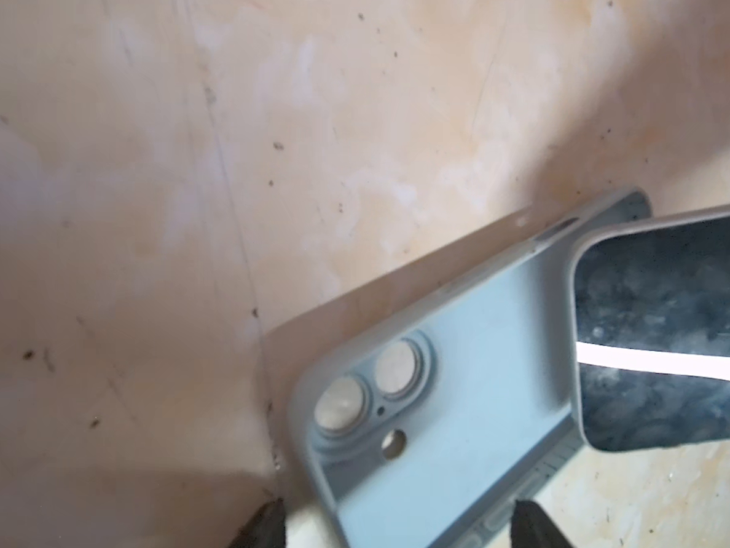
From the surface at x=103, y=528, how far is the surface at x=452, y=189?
~107mm

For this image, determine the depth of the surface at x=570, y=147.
~138mm

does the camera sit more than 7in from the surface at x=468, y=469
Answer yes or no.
no

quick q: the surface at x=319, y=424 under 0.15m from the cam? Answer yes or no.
yes

